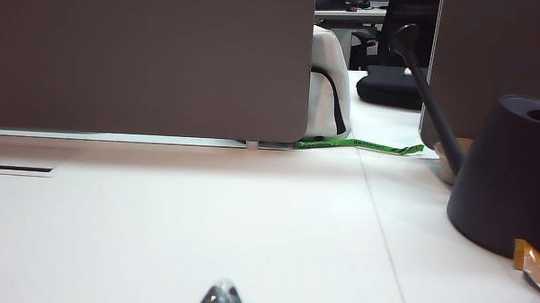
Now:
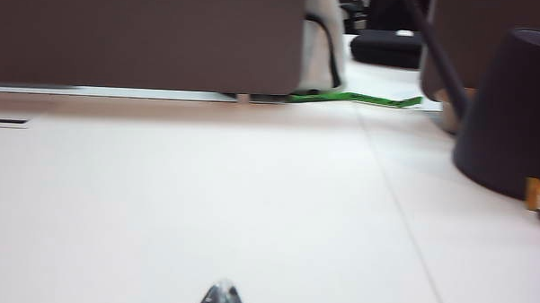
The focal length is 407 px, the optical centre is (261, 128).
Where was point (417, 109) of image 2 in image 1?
[418, 157]
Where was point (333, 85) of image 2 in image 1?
[338, 132]
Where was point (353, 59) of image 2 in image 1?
[360, 100]
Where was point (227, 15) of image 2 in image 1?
[238, 70]
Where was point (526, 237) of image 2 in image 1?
[510, 299]
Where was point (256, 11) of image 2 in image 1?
[265, 67]
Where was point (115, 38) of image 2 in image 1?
[135, 90]
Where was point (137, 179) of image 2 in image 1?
[152, 232]
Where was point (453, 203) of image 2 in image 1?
[444, 262]
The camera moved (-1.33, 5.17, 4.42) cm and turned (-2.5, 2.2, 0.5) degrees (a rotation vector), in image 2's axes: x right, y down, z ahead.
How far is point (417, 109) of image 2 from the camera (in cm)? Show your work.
In image 1: (418, 157)
Lens distortion: small
Without the rotation = (418, 157) rotated by (2.5, -2.2, -0.5) degrees = (400, 138)
Parallax in y = 138 - 109 = 29 px
Pixels from centre = 138 - 128 = 10 px
Depth = (focal length × move down - pixels from centre × move ahead) / parallax = (407 × 5.17 - 10 × 4.42) / 29 = (2104.19 - 44.2) / 29 = 2059.99 / 29 = 71.0 cm
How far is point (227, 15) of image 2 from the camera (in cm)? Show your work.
In image 1: (238, 70)
Lens distortion: small
Without the rotation = (238, 70) rotated by (2.5, -2.2, -0.5) degrees = (221, 52)
Parallax in y = 52 - 15 = 37 px
Pixels from centre = 52 - 128 = -76 px
Depth = (focal length × move down - pixels from centre × move ahead) / parallax = (407 × 5.17 - (-76) × 4.42) / 37 = (2104.19 - (-335.92)) / 37 = 2440.11 / 37 = 65.9 cm
